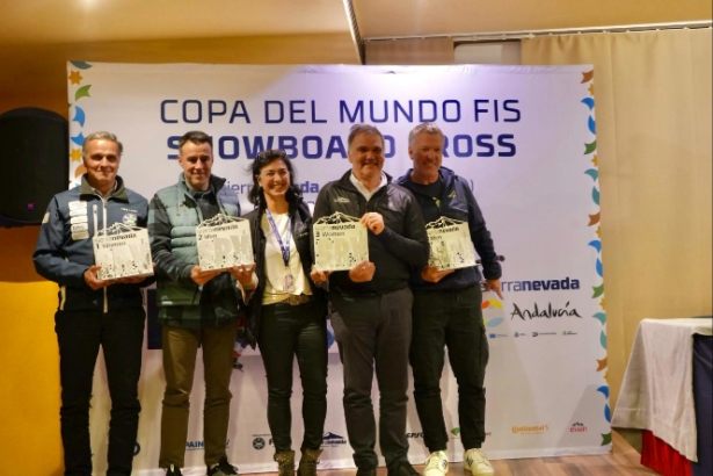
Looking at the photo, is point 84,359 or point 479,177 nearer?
point 84,359

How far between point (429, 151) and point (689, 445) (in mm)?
1573

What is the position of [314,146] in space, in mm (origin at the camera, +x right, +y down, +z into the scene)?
(-213, -464, 3158)

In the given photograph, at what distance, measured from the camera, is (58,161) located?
10.6 feet

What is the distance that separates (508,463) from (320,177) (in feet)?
5.58

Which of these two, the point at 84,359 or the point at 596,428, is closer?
the point at 84,359

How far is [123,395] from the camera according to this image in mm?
2572

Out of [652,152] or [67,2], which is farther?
[652,152]

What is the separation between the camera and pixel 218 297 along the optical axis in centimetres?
257

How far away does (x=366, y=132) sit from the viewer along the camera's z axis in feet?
8.45

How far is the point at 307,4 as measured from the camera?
302cm

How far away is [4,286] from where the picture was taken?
11.6 ft

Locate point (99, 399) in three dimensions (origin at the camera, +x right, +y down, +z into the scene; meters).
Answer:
(-1.22, 0.77, 2.95)

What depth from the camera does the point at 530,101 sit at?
128 inches

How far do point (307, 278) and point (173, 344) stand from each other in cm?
62

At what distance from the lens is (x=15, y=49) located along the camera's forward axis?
3314mm

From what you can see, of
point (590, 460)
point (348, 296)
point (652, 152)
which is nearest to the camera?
point (348, 296)

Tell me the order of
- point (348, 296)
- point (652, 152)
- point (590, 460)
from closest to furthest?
point (348, 296) → point (590, 460) → point (652, 152)

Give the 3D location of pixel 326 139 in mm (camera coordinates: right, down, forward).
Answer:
(-154, -501, 3164)

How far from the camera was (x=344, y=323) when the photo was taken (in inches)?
97.7

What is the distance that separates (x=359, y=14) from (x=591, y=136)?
1.46 meters

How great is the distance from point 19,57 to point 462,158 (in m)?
2.48

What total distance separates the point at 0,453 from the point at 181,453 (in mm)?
1502
